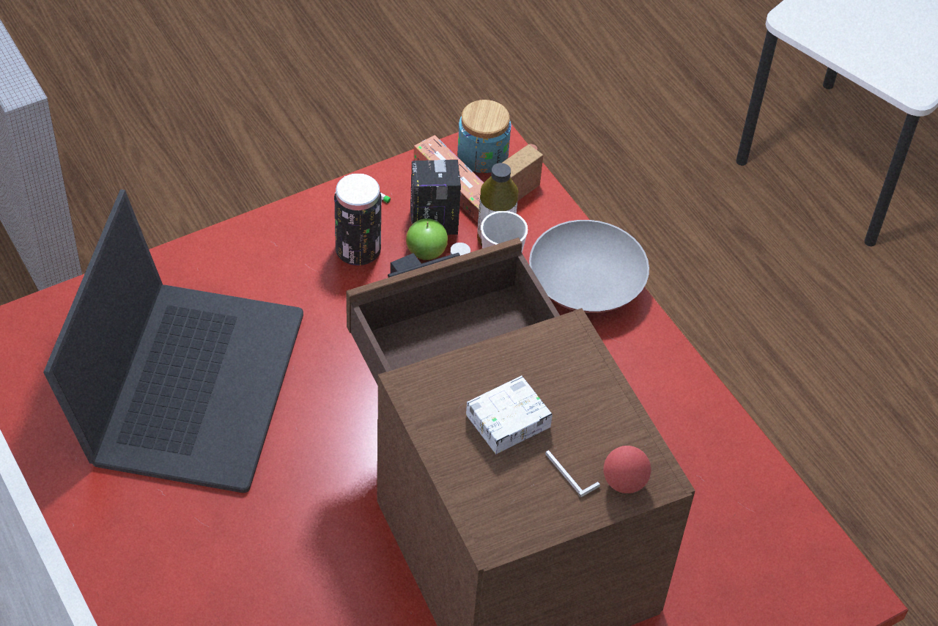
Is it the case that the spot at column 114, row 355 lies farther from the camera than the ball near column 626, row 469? yes
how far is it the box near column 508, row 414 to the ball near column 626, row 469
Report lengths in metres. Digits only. 0.17
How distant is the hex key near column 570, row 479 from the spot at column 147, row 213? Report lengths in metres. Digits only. 2.15
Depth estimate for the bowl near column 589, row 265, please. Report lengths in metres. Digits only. 2.77
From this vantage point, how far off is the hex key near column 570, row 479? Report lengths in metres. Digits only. 2.15
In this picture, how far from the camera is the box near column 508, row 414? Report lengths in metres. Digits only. 2.18
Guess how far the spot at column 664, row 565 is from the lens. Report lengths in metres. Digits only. 2.27
